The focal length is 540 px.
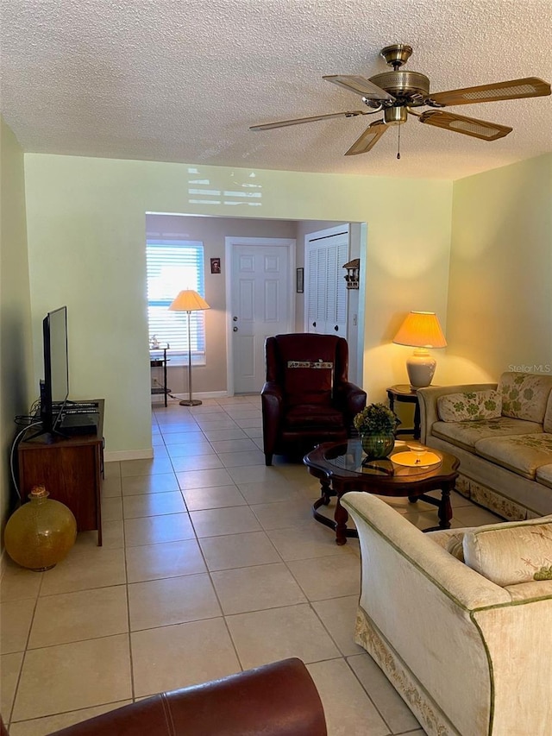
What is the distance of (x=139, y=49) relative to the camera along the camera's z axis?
226cm

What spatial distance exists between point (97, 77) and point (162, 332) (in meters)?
4.64

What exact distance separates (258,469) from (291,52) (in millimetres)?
3006

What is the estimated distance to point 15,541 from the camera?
2.72 metres

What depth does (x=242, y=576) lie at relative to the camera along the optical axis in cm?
277

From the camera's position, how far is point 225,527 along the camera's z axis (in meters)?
3.33

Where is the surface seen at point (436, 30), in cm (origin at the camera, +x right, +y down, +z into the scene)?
(62, -131, 211)

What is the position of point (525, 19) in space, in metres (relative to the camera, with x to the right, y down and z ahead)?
(0.92, -1.29, 2.01)

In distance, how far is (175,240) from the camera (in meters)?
6.89

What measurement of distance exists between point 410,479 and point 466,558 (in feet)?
4.36

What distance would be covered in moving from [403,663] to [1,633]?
1668 millimetres

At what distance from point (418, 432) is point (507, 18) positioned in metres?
3.23

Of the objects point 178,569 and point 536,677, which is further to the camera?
point 178,569

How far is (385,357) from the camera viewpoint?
5250mm

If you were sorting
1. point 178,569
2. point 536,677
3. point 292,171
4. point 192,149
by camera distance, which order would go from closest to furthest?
point 536,677
point 178,569
point 192,149
point 292,171

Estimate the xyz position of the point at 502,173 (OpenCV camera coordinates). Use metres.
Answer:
(1.87, -1.60, 4.49)

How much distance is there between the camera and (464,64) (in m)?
2.43

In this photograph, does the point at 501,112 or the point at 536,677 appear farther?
the point at 501,112

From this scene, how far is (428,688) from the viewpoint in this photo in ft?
5.71

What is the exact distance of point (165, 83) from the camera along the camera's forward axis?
2625 mm

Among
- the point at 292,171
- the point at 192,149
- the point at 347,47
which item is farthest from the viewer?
the point at 292,171

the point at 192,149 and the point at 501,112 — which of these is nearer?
the point at 501,112

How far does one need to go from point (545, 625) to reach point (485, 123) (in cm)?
203
